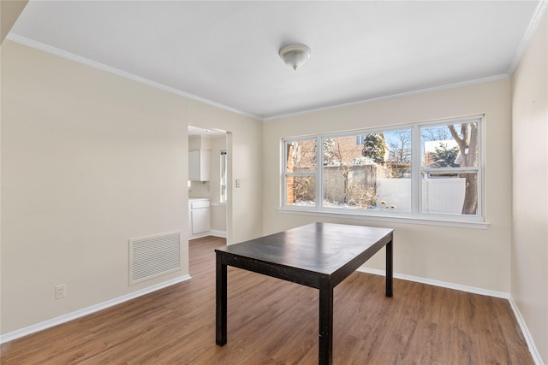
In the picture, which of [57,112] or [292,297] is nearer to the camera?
[57,112]

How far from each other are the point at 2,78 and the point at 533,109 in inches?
160

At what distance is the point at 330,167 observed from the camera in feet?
13.9

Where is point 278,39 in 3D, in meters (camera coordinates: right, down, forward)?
(0.04, -1.15, 2.13)

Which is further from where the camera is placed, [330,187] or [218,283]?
[330,187]

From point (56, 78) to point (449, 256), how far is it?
14.7ft

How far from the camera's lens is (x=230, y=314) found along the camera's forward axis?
8.36 ft

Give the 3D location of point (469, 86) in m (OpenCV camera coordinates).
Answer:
(2.23, -1.09, 3.03)

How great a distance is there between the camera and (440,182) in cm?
329

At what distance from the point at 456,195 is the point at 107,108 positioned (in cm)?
402

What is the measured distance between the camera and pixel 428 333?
2.22 metres

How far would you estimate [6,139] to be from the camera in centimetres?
210

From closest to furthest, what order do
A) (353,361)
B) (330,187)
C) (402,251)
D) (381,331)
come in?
(353,361), (381,331), (402,251), (330,187)

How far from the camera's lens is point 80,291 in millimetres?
2510

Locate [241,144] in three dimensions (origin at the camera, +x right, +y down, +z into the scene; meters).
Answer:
(-0.53, -0.62, 4.41)

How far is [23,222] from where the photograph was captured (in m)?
2.18

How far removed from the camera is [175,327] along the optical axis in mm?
2311

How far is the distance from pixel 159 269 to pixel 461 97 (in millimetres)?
4067

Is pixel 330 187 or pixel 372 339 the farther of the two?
pixel 330 187

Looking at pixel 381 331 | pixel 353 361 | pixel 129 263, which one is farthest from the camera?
pixel 129 263

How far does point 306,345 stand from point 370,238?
3.62 feet

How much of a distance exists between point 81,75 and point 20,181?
1.10 meters

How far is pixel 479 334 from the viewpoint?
86.5 inches
